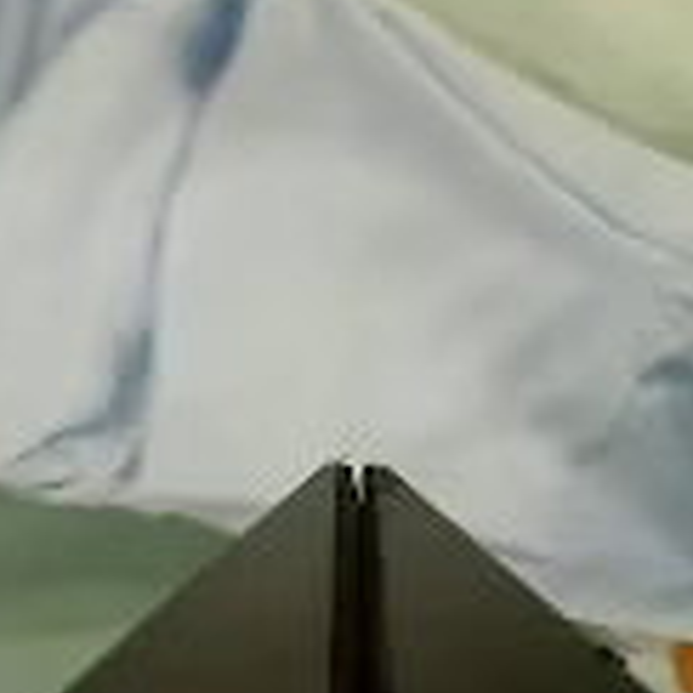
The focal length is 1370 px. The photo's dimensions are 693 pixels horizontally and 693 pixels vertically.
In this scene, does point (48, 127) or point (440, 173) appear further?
point (440, 173)

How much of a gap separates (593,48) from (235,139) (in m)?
0.148

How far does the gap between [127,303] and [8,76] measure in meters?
0.067

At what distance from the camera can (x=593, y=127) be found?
1.532ft

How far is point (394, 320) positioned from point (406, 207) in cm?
3.6

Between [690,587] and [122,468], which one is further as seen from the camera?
[690,587]

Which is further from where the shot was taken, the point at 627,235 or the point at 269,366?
the point at 627,235

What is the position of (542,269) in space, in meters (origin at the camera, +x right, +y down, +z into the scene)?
(0.065, -0.026, 0.454)

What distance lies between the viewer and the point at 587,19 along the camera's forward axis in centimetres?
46.7

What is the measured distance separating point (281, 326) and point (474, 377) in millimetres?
75

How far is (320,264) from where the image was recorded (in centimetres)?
40.5

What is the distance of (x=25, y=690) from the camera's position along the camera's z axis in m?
0.357

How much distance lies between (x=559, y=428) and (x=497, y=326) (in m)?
0.044

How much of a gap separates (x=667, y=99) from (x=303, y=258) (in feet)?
0.552

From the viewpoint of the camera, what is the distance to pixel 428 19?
42.9 cm

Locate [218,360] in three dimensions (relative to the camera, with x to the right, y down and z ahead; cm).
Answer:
(-3.6, 0.4, 38.7)

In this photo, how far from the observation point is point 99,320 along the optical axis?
36.8 centimetres

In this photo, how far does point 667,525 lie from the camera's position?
48.6cm

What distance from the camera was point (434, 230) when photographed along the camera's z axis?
0.429 meters

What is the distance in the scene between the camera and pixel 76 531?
36.4cm

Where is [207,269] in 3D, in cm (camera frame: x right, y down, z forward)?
(-3.9, -2.2, 38.5)
